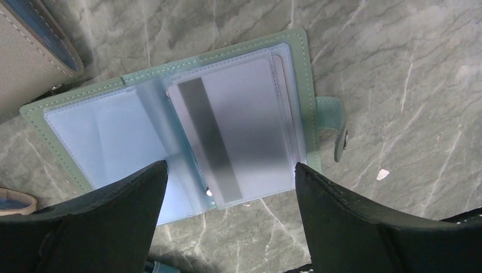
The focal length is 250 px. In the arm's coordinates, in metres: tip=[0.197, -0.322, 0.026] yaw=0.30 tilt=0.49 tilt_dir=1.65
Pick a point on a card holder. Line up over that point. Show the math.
Card holder: at (215, 113)
Spot straight below the gripper: (229, 163)
Offset right in the picture ~ -0.008 m
Offset up in the picture ~ 0.034 m
Picture right, in the arm's axes = (cos(yaw), sin(yaw)) = (cos(0.30), sin(0.30)) = (0.955, 0.296)
Picture up, in the arm's axes = (-sin(yaw), cos(yaw)) = (-0.296, 0.955)
Move = offset right * picture right + offset up * picture up = -0.008 * (0.955, 0.296) + 0.034 * (-0.296, 0.955) = (-0.018, 0.030) m
Goal = tip + move = (0.197, -0.322) + (-0.018, 0.030) = (0.179, -0.292) m
Length of the move = sqrt((-0.018)**2 + 0.030**2) = 0.035 m
Already lined up (within 0.02 m)? 0.035 >= 0.02, so no
